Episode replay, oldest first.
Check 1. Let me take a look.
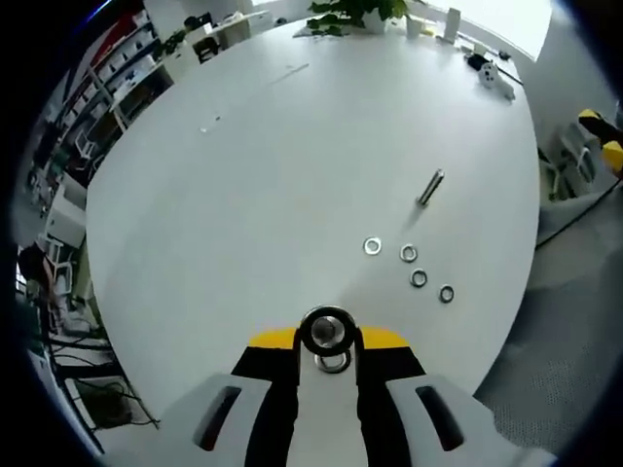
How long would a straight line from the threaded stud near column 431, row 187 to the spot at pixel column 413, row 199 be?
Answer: 4.1 centimeters
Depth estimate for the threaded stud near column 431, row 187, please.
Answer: 18.7 centimeters
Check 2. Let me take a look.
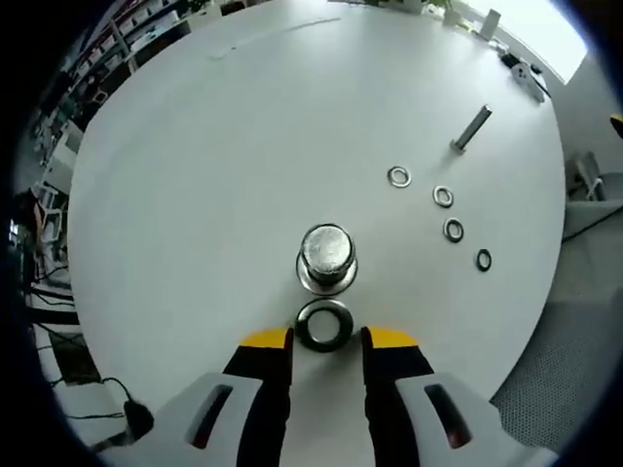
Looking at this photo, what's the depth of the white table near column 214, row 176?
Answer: 15.3 centimeters
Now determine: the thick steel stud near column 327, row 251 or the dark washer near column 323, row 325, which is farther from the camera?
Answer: the dark washer
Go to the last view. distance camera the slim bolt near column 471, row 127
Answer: 12.6 centimeters
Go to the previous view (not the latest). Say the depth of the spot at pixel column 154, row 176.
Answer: 29.5 centimeters
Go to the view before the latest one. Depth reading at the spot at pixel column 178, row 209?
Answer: 25.6 centimeters
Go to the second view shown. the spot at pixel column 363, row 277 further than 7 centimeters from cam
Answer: yes
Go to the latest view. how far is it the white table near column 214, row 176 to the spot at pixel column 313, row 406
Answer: 19.6 centimeters
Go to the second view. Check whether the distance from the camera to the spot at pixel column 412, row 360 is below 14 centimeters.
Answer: yes
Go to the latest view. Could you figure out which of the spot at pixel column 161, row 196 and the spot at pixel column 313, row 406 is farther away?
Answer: the spot at pixel column 161, row 196
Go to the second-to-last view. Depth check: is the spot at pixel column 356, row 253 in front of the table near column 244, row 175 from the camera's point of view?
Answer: yes
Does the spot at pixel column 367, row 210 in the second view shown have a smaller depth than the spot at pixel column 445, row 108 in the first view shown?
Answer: yes
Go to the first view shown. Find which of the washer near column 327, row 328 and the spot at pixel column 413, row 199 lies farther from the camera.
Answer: the spot at pixel column 413, row 199
